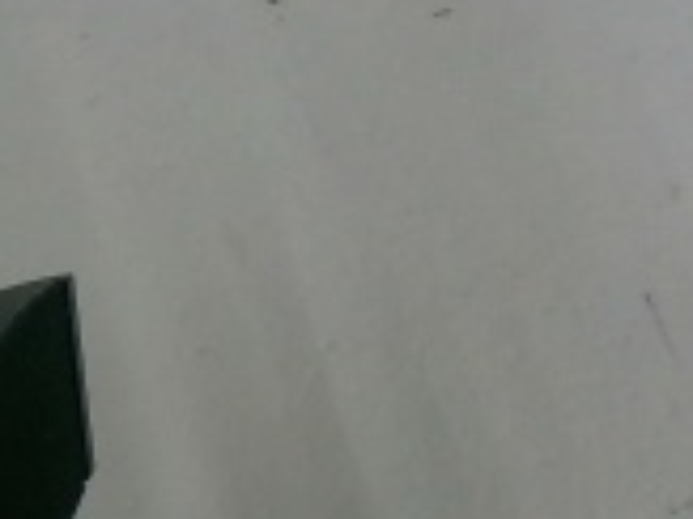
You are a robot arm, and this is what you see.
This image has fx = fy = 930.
What's the distance to the spot at (180, 129) from the camera position?
1) 21.4cm 2) 11.1cm 3) 5.7cm
1) 21.4cm

I'm checking: the spot at (673, 40) further than 50cm from the camera?
1) Yes 2) No
2) No

What depth does the camera see the spot at (159, 202) at?
1) 20.8cm 2) 10.5cm
1) 20.8cm

Is the spot at (308, 108) nearer than 11cm to the camera or not?
1) Yes 2) No
2) No

how far away is the spot at (525, 6) from the spot at (159, 202)
1) 10.2cm 2) 2.7cm 3) 5.2cm
1) 10.2cm

From the camera, how far is the spot at (36, 125)?
1) 10.5cm 2) 21.3cm
2) 21.3cm

